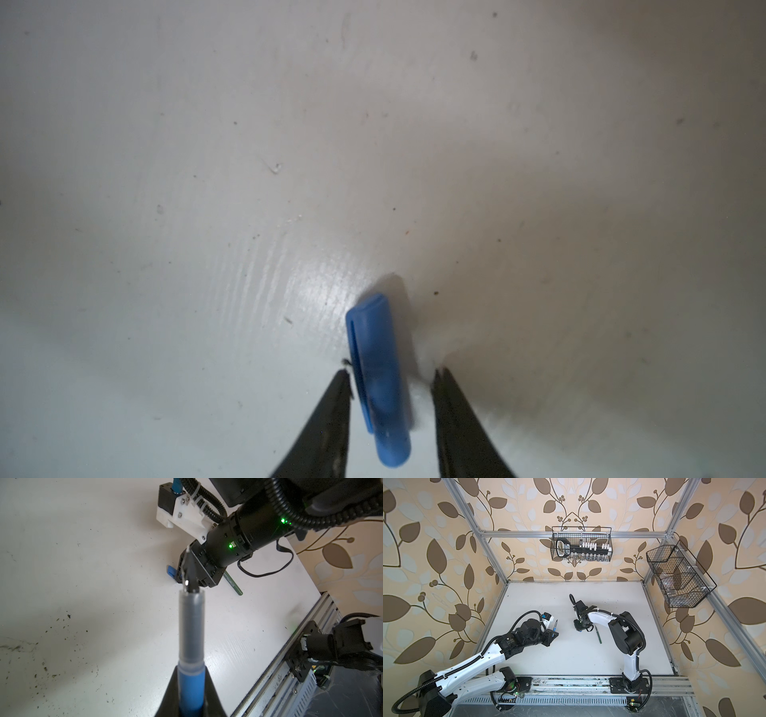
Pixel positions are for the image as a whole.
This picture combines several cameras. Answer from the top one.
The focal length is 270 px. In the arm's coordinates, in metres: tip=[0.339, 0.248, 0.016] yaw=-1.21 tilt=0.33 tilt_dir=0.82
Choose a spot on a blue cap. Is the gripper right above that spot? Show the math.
Blue cap: pixel (375, 351)
Going straight down, the gripper lands at: (389, 384)
Gap right in the image ~ -0.004 m
Gap up in the image ~ 0.014 m
Image right, in the arm's axes = (cos(yaw), sin(yaw)) = (cos(-1.21), sin(-1.21)) = (0.353, -0.936)
Image up, in the arm's axes = (-sin(yaw), cos(yaw)) = (0.936, 0.353)
Move = gap right * image right + gap up * image up = -0.004 * (0.353, -0.936) + 0.014 * (0.936, 0.353) = (0.012, 0.009) m
Target = tip + move = (0.339, 0.248) + (0.012, 0.009) = (0.351, 0.257) m
Distance to move = sqrt(0.012**2 + 0.009**2) = 0.015 m
Lined up (within 0.02 m)? 0.015 < 0.02, so yes
